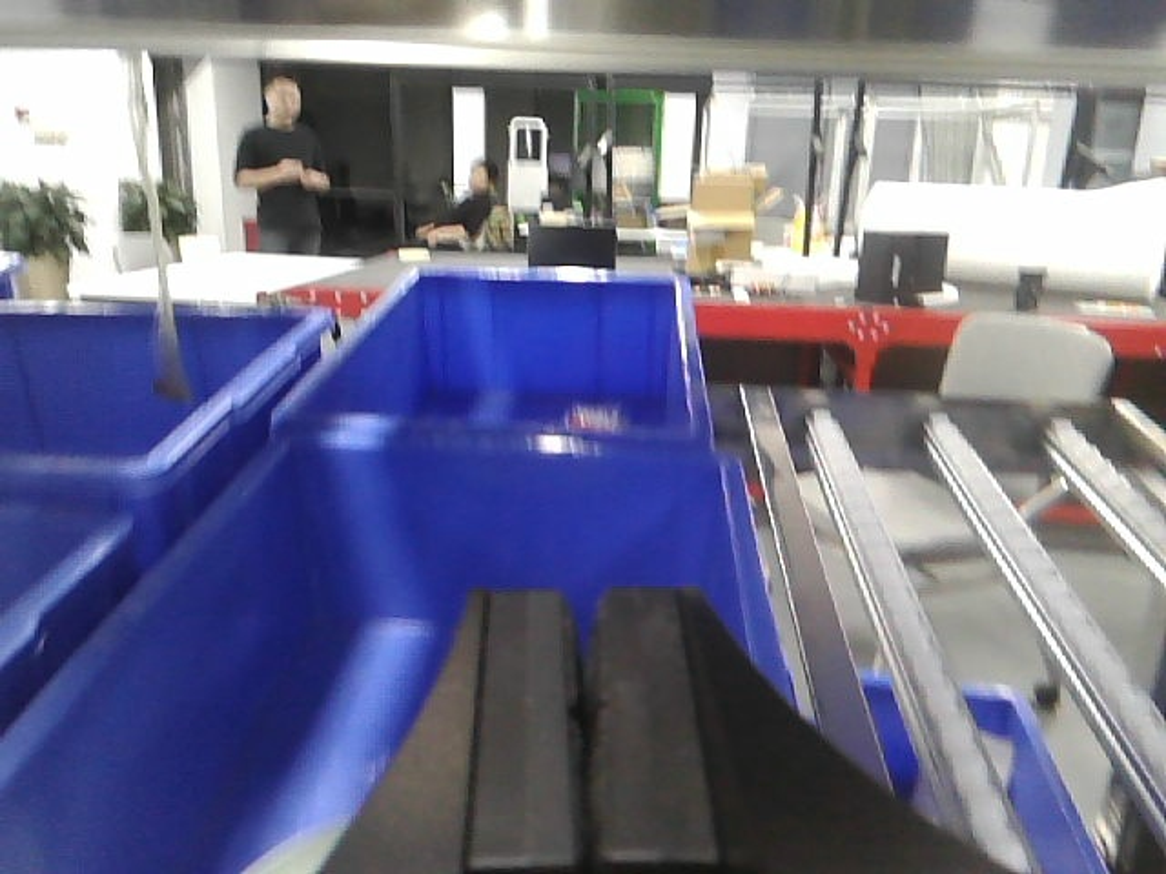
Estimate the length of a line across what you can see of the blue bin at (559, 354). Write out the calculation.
Real span ≈ 33.6 cm
Endpoints: (344, 345), (699, 360)
Apparent span = √((699 - 344)² + (360 - 345)²) = 355 px
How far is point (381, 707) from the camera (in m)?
0.65
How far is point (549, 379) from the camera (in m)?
1.12
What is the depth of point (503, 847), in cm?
7.3
